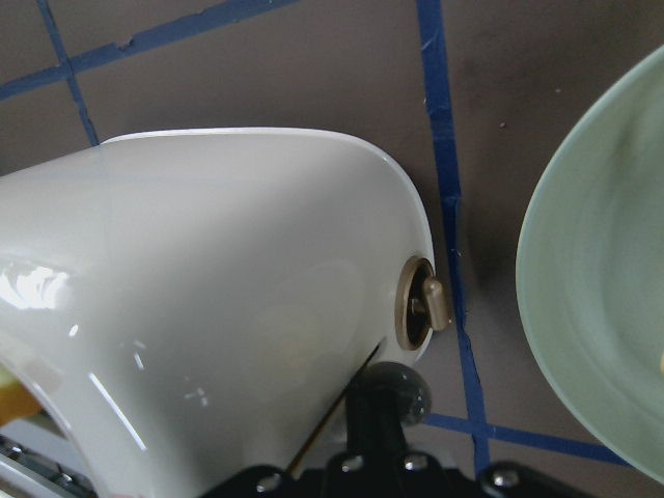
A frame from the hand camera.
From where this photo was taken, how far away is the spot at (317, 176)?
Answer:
Around 17.6 cm.
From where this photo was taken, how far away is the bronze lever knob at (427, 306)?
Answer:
Around 19.6 cm.
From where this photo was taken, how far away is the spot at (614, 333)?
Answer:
Around 20.2 cm.
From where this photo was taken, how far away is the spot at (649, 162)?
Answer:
Around 17.1 cm.
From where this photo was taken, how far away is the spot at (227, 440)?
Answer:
Around 12.2 cm.
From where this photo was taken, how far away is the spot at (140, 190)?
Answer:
Around 16.2 cm.
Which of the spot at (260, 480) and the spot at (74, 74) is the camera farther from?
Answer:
The spot at (74, 74).
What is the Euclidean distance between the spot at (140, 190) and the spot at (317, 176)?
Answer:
Around 6.1 cm.
